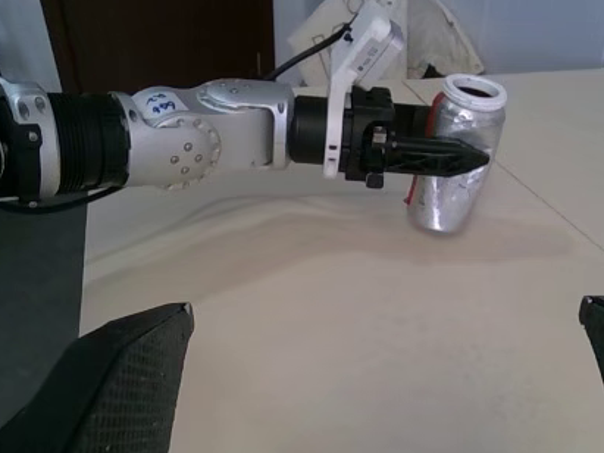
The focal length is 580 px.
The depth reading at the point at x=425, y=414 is 31.6 cm.
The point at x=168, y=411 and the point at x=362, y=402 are 25.1 cm apart.
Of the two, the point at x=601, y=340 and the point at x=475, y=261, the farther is the point at x=475, y=261.
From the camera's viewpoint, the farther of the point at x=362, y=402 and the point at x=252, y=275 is the point at x=252, y=275.
